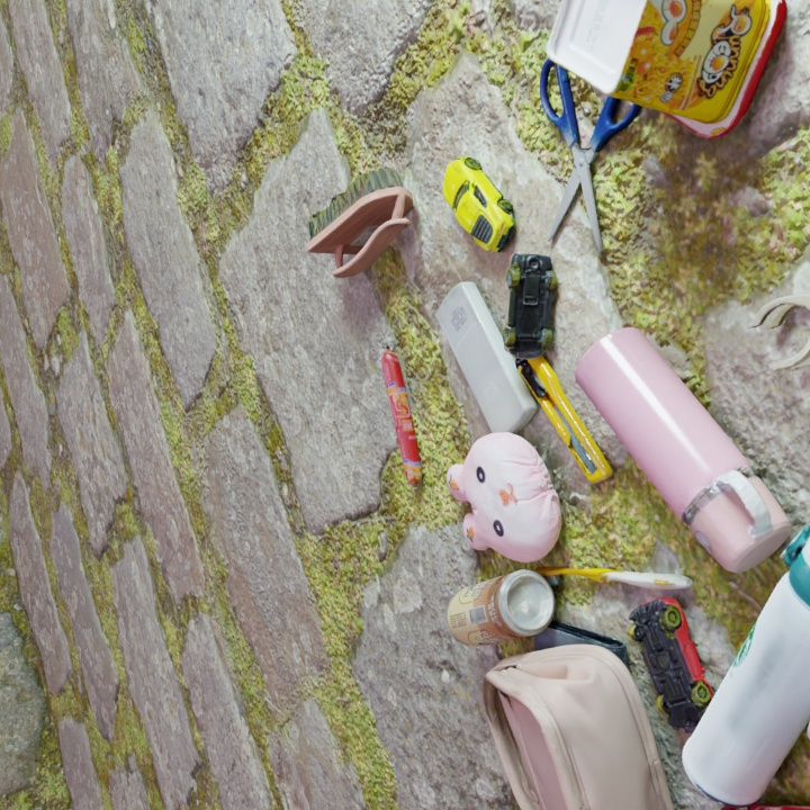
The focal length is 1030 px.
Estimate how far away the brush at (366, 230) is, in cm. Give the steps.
Opposite edges: (309, 252), (399, 174)
True span parallel to the image plane: about 12.1 cm
Apparent span = sqrt((399 - 309)^2 + (252 - 174)^2) = 119 px
Distance = focal length * true span / apparent span = 1030 * 12.1 / 119 = 104.7 cm
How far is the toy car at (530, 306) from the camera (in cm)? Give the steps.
Opposite edges: (535, 254), (526, 359)
True span parallel to the image plane: about 9.1 cm
Apparent span = sqrt((535 - 526)^2 + (359 - 254)^2) = 105 px
Distance = focal length * true span / apparent span = 1030 * 9.1 / 105 = 89.3 cm
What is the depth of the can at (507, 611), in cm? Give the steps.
Opposite edges: (448, 628), (553, 594)
True span parallel to the image plane: about 10.3 cm
Apparent span = sqrt((553 - 448)^2 + (628 - 594)^2) = 110 px
Distance = focal length * true span / apparent span = 1030 * 10.3 / 110 = 96.4 cm
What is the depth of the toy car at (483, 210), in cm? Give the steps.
Opposite edges: (447, 166), (509, 245)
True span parallel to the image plane: about 9.1 cm
Apparent span = sqrt((509 - 447)^2 + (245 - 166)^2) = 100 px
Distance = focal length * true span / apparent span = 1030 * 9.1 / 100 = 93.7 cm
